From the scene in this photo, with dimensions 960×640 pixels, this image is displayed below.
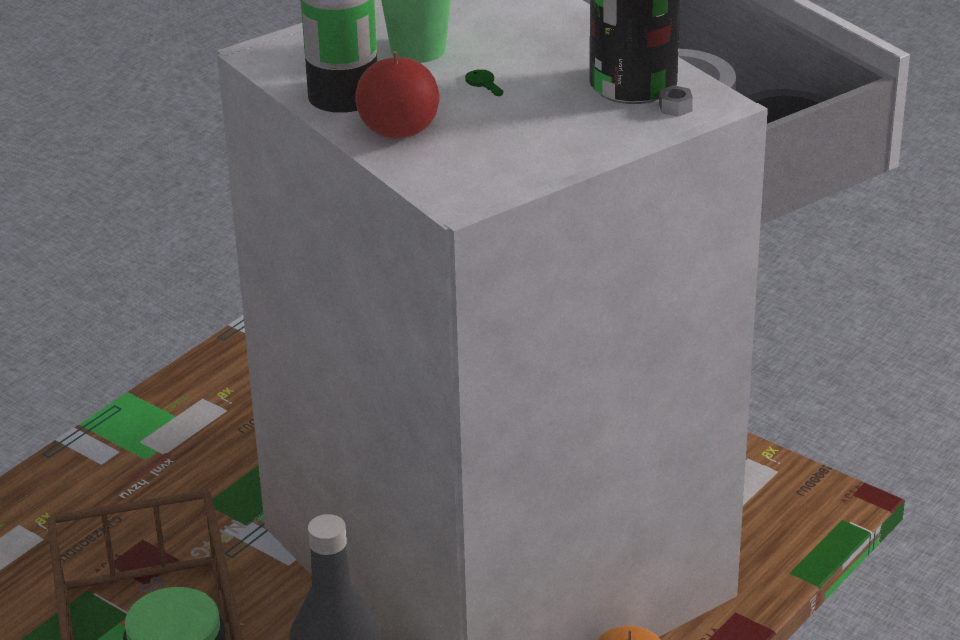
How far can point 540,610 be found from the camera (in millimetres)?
1932

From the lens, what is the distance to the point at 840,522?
2.19 metres

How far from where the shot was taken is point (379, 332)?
1.81 m

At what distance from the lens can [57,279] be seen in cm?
413.3

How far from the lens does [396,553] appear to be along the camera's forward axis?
6.383ft

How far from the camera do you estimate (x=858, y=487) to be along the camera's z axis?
2.23 m

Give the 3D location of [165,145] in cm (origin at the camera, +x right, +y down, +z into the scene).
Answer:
(-65.8, -36.5, 454.2)

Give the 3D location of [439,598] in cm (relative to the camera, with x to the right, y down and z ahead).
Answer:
(-3.5, 24.4, 190.1)

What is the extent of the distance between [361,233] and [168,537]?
21.68 inches

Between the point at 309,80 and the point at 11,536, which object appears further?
the point at 11,536

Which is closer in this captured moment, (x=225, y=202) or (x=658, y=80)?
(x=658, y=80)

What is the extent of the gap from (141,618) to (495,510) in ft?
1.09

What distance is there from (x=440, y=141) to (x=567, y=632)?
0.49 m

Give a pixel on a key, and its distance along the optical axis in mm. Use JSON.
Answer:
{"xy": [483, 80], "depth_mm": 1839}

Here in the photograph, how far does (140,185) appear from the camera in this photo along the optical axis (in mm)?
4411

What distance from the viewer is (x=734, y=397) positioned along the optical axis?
6.404 feet

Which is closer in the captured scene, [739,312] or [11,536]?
[739,312]

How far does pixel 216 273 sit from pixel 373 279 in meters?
2.39
